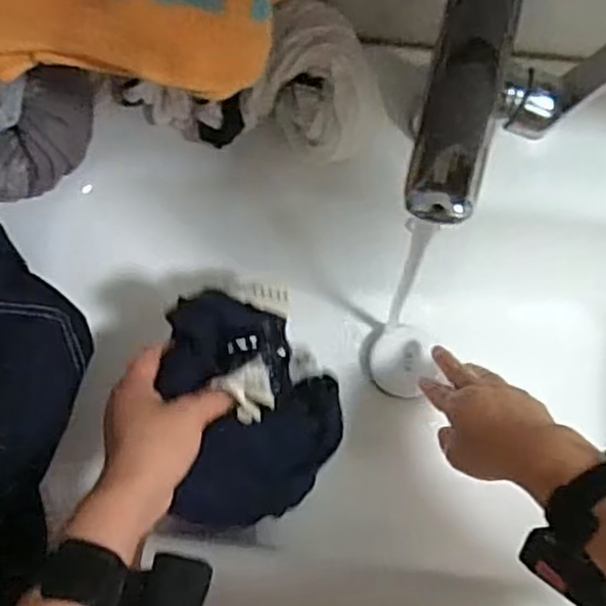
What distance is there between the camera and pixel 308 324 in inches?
26.03

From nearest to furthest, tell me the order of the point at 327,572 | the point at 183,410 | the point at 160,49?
1. the point at 160,49
2. the point at 183,410
3. the point at 327,572

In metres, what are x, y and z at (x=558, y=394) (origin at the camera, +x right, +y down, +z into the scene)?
(0.234, 0.087, 0.662)

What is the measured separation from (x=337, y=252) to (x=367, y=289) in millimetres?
49

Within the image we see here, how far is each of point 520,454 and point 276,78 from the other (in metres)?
0.318

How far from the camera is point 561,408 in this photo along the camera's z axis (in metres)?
0.660

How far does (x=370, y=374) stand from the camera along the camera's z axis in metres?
0.665

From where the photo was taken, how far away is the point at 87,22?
372mm

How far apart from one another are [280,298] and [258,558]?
0.215 metres

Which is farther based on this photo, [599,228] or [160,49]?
[599,228]

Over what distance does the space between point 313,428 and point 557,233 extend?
28.9cm

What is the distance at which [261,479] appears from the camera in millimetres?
520

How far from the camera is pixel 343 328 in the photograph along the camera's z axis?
2.245 ft

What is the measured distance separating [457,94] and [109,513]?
0.302 m

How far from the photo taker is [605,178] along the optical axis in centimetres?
62.2

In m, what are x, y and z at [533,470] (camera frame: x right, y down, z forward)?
(0.148, 0.109, 0.458)

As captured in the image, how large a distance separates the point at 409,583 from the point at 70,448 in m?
0.295

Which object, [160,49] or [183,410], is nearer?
[160,49]

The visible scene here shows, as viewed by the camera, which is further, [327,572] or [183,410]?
[327,572]

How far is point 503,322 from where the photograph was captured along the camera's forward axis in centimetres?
68.5

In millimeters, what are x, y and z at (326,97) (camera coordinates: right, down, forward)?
(17, -144, 549)

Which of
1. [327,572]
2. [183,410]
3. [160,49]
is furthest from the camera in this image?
[327,572]

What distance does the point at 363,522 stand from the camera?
23.67 inches
